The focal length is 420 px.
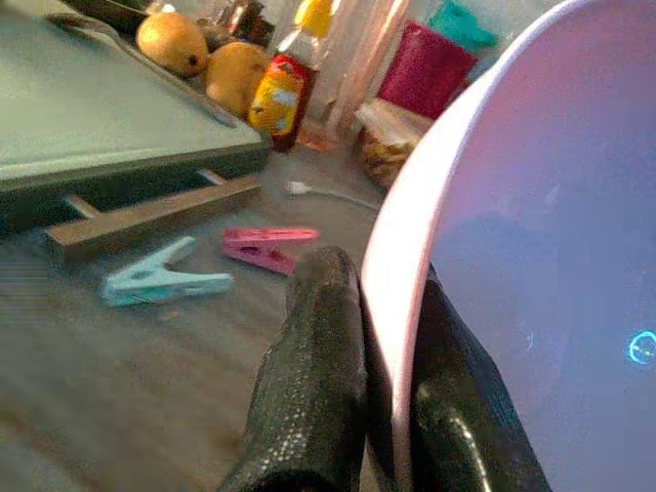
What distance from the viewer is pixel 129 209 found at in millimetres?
205

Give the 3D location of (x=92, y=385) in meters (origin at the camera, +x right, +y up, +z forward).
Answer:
(-0.082, -0.051, 0.144)

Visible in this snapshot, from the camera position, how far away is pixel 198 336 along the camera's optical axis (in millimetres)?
182

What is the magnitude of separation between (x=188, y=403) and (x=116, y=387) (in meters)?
0.025

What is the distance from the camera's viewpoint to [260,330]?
20.1cm

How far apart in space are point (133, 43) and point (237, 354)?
39.4 cm

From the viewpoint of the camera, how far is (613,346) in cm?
14.5

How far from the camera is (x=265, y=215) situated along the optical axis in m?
0.299

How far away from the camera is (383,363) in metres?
0.063

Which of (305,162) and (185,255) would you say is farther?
(305,162)

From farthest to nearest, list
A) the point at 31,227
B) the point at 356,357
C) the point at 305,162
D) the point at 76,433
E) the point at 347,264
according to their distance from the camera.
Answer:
the point at 305,162
the point at 31,227
the point at 76,433
the point at 347,264
the point at 356,357

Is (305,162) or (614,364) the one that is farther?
(305,162)

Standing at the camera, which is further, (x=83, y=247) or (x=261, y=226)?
(x=261, y=226)

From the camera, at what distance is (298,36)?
14.21 inches

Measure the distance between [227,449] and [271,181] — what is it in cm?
24.1

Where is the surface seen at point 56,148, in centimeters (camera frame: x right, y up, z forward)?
(-13.0, 4.4, 19.8)

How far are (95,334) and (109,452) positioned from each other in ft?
0.162

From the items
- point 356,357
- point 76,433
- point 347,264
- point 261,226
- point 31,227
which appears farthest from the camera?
point 261,226

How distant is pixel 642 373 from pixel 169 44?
424 millimetres

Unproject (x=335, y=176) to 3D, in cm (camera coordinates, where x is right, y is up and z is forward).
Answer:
(0.7, 6.6, 43.3)

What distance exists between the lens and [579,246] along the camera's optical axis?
0.138m

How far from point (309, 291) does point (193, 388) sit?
113 mm

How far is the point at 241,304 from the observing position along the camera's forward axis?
0.210 metres
